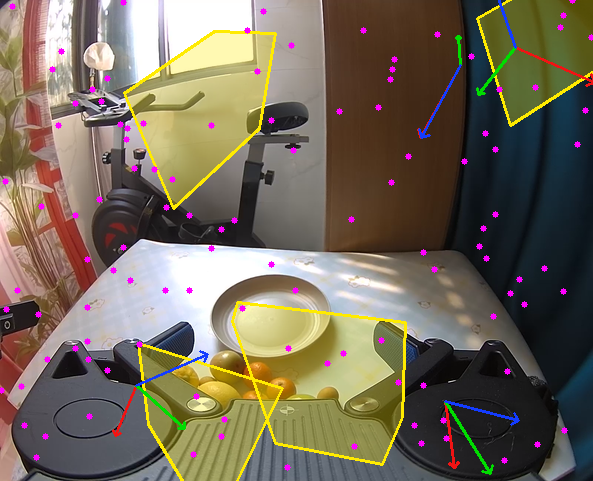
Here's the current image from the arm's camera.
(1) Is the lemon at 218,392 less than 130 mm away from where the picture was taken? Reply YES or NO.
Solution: NO
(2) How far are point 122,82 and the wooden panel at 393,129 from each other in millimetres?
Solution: roughly 1471 mm
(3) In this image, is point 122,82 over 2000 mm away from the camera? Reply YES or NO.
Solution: NO
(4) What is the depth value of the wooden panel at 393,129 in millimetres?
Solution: roughly 503 mm
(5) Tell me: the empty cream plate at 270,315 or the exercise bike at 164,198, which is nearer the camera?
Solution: the empty cream plate
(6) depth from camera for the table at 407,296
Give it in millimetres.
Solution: roughly 488 mm
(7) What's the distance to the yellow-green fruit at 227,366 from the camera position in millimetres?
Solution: roughly 339 mm
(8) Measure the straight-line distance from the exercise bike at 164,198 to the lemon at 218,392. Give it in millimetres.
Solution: roughly 901 mm
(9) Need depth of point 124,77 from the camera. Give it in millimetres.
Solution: roughly 1093 mm
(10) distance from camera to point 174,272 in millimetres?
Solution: roughly 594 mm
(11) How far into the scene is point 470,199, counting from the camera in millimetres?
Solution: roughly 542 mm
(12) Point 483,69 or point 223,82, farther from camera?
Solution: point 223,82
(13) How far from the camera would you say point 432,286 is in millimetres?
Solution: roughly 507 mm
